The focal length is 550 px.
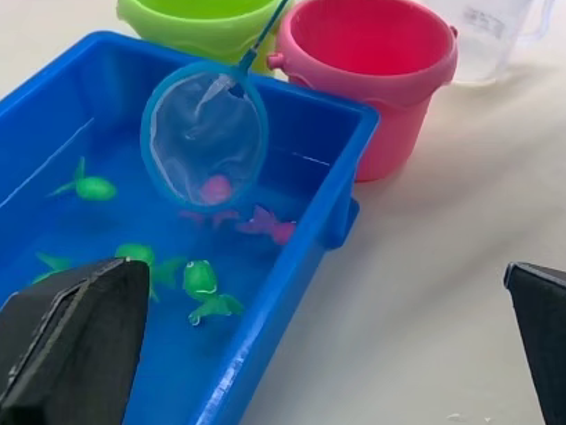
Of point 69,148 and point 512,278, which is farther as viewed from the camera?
point 69,148

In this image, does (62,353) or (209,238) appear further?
(209,238)

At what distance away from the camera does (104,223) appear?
0.328 metres

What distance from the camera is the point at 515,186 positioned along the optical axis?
395mm

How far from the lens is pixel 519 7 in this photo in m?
0.436

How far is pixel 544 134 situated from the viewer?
1.451ft

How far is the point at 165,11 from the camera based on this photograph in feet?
1.385

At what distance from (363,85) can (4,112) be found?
0.194m

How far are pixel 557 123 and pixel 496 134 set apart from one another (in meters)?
0.062

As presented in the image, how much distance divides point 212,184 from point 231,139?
27 mm

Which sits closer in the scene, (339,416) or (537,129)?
(339,416)

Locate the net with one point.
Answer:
(205, 136)

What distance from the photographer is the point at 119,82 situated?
36.4 centimetres

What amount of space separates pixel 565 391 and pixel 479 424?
0.685 feet

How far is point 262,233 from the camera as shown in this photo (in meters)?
0.333

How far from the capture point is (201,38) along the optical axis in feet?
1.169

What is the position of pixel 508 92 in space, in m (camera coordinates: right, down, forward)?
(0.204, -0.109, 0.486)

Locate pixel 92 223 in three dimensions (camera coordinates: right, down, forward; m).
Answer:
(-0.113, 0.007, 0.328)
